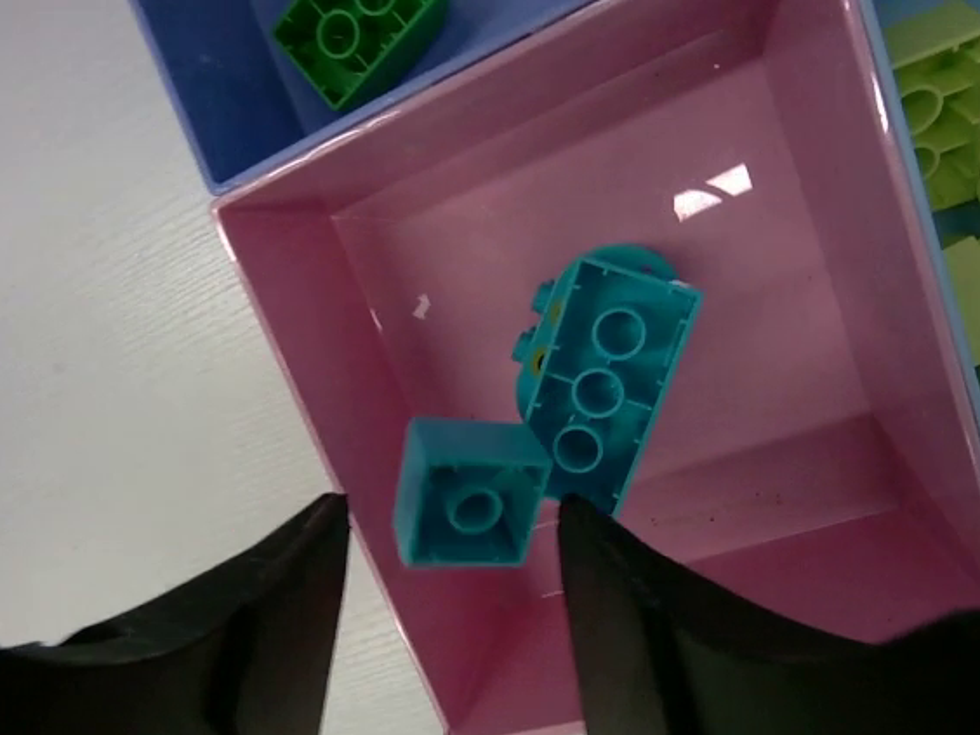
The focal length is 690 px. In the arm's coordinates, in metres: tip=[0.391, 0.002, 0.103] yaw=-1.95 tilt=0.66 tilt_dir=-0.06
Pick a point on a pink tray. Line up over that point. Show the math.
Pink tray: pixel (706, 131)
Going straight down, the gripper lands at: (456, 502)
Error right in the picture ~ 0.056 m
Error up in the picture ~ 0.089 m
Picture right, in the arm's axes = (cos(yaw), sin(yaw)) = (cos(-1.95), sin(-1.95)) = (-0.370, -0.929)
Picture up, in the arm's axes = (-sin(yaw), cos(yaw)) = (0.929, -0.370)
Move = error right * picture right + error up * picture up = 0.056 * (-0.370, -0.929) + 0.089 * (0.929, -0.370) = (0.062, -0.085) m
New position = tip + move = (0.391, 0.002) + (0.062, -0.085) = (0.453, -0.083) m
Length of the move = sqrt(0.062**2 + (-0.085)**2) = 0.105 m
Lined up before moving (within 0.02 m)? 0.105 >= 0.02, so no
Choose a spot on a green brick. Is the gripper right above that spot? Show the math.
Green brick: pixel (355, 47)
Going straight down, the gripper lands at: (456, 502)
Error right in the picture ~ -0.045 m
Error up in the picture ~ 0.113 m
Picture right, in the arm's axes = (cos(yaw), sin(yaw)) = (cos(-1.95), sin(-1.95)) = (-0.370, -0.929)
Picture up, in the arm's axes = (-sin(yaw), cos(yaw)) = (0.929, -0.370)
Move = error right * picture right + error up * picture up = -0.045 * (-0.370, -0.929) + 0.113 * (0.929, -0.370) = (0.122, 0.000) m
New position = tip + move = (0.391, 0.002) + (0.122, 0.000) = (0.513, 0.002) m
Length of the move = sqrt(0.122**2 + 0.000**2) = 0.122 m
Lined up (within 0.02 m)? 0.122 >= 0.02, so no
